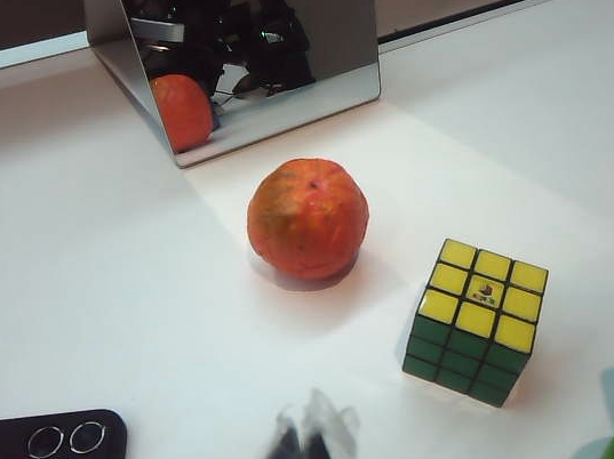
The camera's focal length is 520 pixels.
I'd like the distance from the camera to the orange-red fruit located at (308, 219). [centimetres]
Approximately 28.9 cm.
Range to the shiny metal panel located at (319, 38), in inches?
Depth: 16.5 in.
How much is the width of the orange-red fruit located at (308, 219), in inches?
I'd put it at 2.8 in.
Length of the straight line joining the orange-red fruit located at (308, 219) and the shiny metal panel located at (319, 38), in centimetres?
Somewhere around 20.0 cm.
